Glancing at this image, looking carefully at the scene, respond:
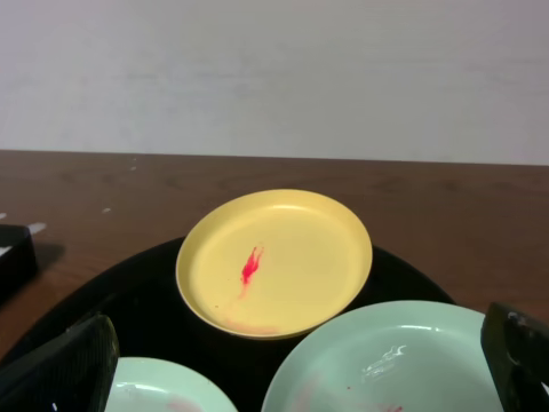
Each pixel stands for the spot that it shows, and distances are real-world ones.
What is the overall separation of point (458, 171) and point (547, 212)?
140 millimetres

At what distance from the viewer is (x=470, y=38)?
19.05 inches

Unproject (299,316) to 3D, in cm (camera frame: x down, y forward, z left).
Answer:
(9.2, 30.9, -2.1)

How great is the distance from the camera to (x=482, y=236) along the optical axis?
16.02 inches

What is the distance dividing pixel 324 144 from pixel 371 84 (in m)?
0.12

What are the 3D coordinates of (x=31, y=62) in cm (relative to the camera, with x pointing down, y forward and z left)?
(-25.3, 66.4, 42.9)

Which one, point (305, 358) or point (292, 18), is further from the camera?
point (292, 18)

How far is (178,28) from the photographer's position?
572 millimetres

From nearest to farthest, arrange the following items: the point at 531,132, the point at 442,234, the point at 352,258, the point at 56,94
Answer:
the point at 352,258
the point at 442,234
the point at 531,132
the point at 56,94

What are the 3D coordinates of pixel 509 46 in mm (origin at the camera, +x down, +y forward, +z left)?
(-213, 479, -314)

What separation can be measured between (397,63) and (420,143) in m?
0.13

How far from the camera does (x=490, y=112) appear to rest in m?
0.52

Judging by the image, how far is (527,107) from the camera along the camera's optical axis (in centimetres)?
51.0

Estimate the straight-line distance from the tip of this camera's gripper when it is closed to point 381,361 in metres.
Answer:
0.20

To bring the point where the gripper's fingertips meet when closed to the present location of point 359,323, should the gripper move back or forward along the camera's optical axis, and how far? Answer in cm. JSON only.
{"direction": "forward", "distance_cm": 18.5}

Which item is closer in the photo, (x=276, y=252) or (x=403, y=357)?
(x=403, y=357)

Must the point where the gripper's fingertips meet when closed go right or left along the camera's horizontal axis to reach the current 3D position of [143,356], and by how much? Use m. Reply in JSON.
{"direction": "left", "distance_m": 0.107}

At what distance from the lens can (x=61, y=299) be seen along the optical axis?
371 millimetres

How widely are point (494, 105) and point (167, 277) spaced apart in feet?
1.63

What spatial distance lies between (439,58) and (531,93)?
0.451ft

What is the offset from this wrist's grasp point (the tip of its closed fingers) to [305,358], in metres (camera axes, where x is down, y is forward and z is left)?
(0.074, 0.168, -0.019)

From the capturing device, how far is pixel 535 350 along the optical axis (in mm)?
73

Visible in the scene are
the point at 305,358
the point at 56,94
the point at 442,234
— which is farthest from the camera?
the point at 56,94

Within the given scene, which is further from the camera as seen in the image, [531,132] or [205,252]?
[531,132]

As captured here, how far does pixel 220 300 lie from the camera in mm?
330

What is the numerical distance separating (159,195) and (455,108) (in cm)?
45.3

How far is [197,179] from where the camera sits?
591mm
